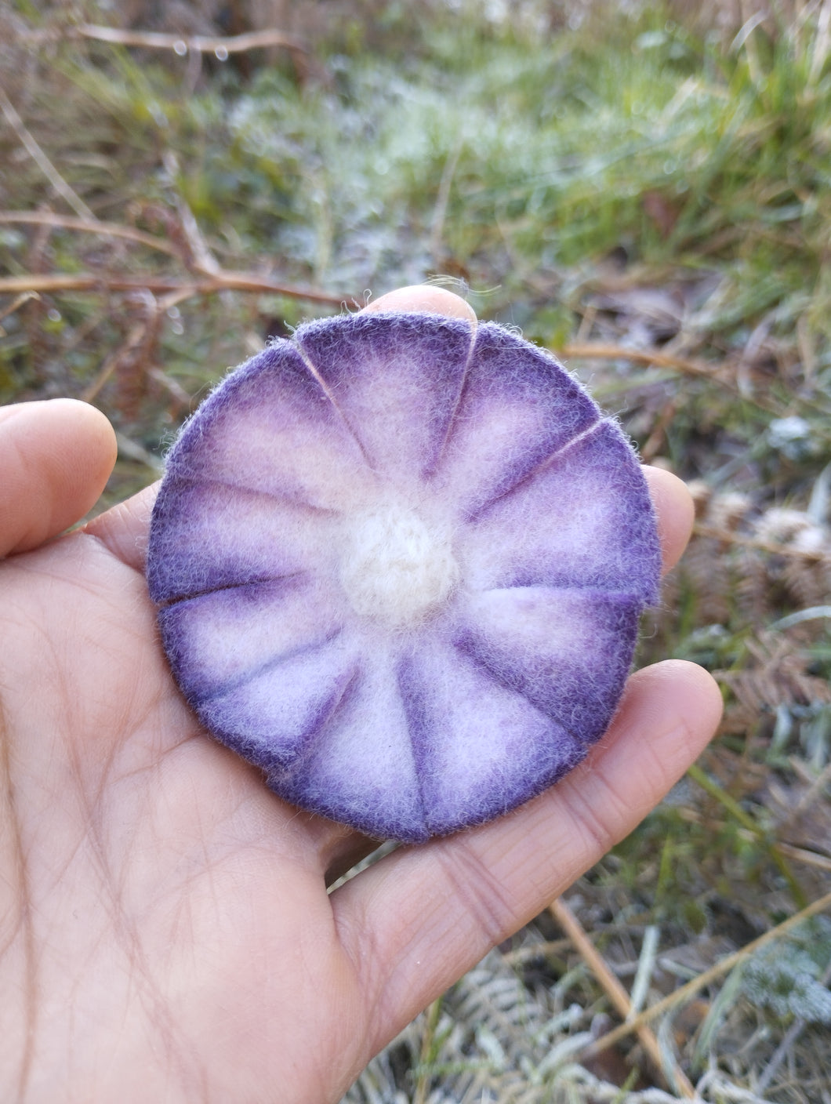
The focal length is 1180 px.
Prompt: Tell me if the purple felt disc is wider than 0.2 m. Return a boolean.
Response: False

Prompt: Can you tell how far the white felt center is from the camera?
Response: 0.167 m.

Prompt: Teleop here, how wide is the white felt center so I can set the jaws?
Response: 0.017 m.

